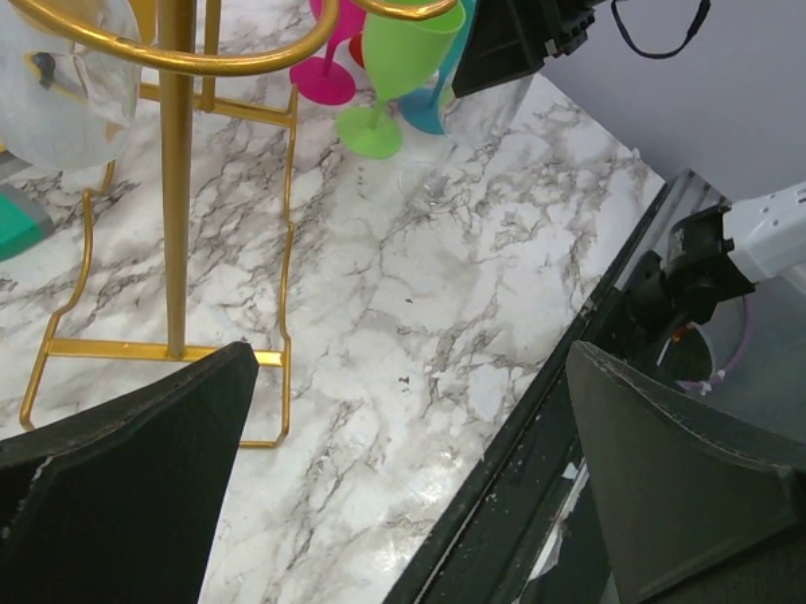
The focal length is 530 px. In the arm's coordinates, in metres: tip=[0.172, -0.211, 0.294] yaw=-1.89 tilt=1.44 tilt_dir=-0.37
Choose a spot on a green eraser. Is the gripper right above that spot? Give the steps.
Green eraser: pixel (24, 223)
Spot straight below the gripper: (281, 511)
Error right in the picture ≈ -0.215 m
Error up in the picture ≈ 0.178 m
Picture right, in the arm's axes = (cos(yaw), sin(yaw)) = (cos(-1.89), sin(-1.89)) = (-0.314, -0.949)
Picture up, in the arm's axes = (-sin(yaw), cos(yaw)) = (0.949, -0.314)
Move = error right * picture right + error up * picture up = -0.215 * (-0.314, -0.949) + 0.178 * (0.949, -0.314) = (0.236, 0.148) m
Target = tip + move = (0.172, -0.211) + (0.236, 0.148) = (0.408, -0.063) m
Length of the move = sqrt(0.236^2 + 0.148^2) = 0.279 m
Lined up (within 0.02 m)? 0.279 >= 0.02, so no
